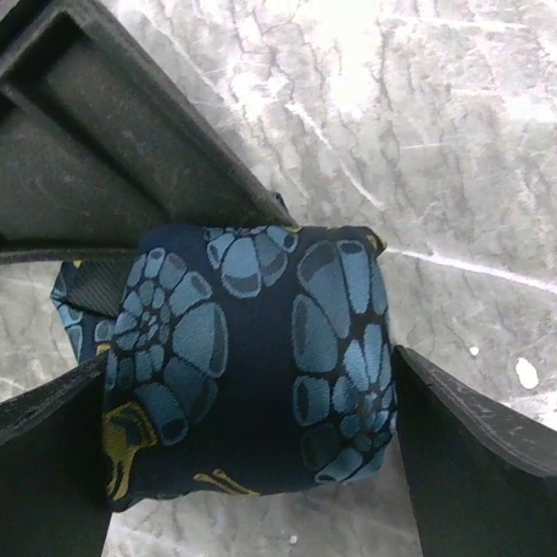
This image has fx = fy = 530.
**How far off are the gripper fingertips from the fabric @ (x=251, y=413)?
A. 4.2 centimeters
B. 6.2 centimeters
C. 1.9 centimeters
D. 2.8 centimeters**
A

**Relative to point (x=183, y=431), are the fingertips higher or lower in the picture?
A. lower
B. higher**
B

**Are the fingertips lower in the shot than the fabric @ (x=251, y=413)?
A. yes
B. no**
B

